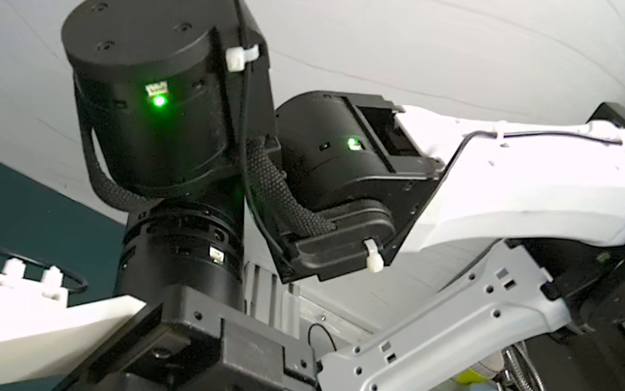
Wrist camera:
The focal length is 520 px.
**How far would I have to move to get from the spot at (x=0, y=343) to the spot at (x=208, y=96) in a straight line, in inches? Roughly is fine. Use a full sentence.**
distance from the spot at (x=0, y=343) to the spot at (x=208, y=96) is roughly 4 inches

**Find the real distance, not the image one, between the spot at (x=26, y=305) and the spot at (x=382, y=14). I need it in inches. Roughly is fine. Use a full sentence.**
The estimated distance from the spot at (x=382, y=14) to the spot at (x=26, y=305) is 21 inches.

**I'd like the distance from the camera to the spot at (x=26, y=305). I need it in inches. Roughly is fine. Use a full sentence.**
Measured from the camera, the spot at (x=26, y=305) is 6 inches away.

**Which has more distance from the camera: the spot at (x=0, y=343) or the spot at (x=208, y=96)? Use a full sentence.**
Between the spot at (x=208, y=96) and the spot at (x=0, y=343), the one lying at greater depth is the spot at (x=208, y=96).

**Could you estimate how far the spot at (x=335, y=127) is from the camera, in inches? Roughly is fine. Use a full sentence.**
The depth of the spot at (x=335, y=127) is 10 inches.

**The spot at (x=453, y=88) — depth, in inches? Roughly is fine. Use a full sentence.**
In camera coordinates, the spot at (x=453, y=88) has a depth of 25 inches.

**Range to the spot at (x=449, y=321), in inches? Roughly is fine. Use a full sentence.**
The camera depth at the spot at (x=449, y=321) is 17 inches.

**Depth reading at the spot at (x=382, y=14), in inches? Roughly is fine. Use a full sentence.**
In camera coordinates, the spot at (x=382, y=14) has a depth of 24 inches.

